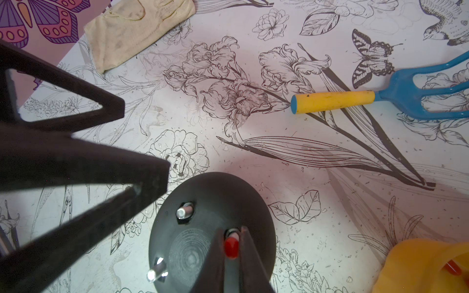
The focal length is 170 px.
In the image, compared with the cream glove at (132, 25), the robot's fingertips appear lower.
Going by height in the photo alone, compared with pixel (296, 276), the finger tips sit higher.
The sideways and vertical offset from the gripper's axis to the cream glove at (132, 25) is 20.1cm left and 13.9cm up.
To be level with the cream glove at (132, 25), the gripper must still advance 33.6cm.
